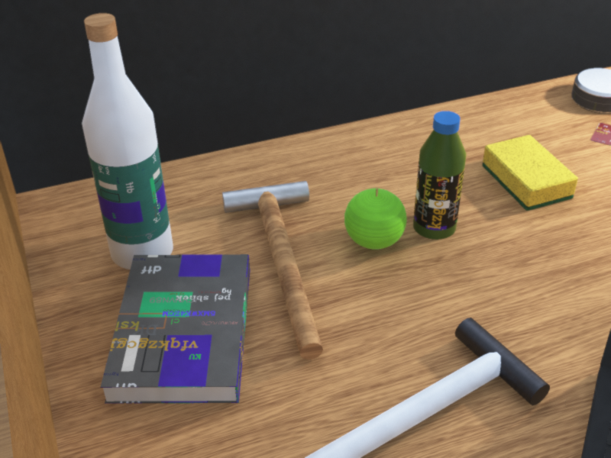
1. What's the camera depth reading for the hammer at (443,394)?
~79.0 cm
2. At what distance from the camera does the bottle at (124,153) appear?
~86.4 cm
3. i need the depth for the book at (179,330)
~85.6 cm
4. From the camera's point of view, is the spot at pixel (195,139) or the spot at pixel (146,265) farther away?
The spot at pixel (195,139)
